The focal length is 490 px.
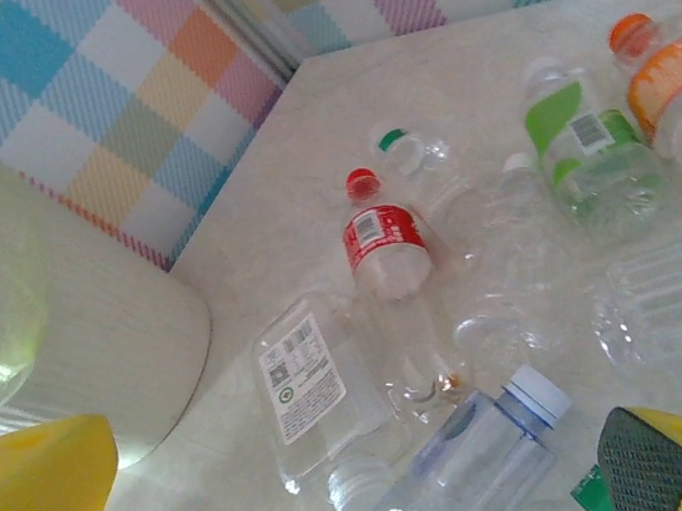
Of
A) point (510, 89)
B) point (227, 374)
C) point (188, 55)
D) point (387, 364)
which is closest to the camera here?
point (387, 364)

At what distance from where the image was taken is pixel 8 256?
0.386 m

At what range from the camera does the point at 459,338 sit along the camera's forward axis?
346 millimetres

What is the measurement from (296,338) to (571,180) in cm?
22.5

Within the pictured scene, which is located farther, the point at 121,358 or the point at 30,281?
the point at 121,358

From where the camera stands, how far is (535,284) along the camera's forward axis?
1.086 ft

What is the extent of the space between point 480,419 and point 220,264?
1.418 ft

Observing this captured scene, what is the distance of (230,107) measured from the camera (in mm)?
801

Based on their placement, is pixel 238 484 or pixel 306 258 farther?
pixel 306 258

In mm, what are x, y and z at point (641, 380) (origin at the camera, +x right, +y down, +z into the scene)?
(165, 69, 264)

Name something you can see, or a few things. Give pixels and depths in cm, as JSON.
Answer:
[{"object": "white cap", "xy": [539, 395], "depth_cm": 26.7}, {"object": "orange-capped bottle", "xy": [673, 76], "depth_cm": 27.8}, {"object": "green-labelled bottle", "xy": [590, 145], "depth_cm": 29.0}, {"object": "red label", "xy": [387, 244], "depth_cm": 36.3}]

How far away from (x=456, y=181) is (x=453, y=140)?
12.5 cm

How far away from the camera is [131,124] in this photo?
27.86 inches

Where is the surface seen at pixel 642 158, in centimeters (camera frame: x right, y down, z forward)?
(17.4, -5.6, 27.6)

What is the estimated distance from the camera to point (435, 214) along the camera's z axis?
35.6cm

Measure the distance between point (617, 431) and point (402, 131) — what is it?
38.8 centimetres

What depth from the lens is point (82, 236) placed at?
18.47 inches

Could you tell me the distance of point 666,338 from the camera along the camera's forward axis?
0.263 meters
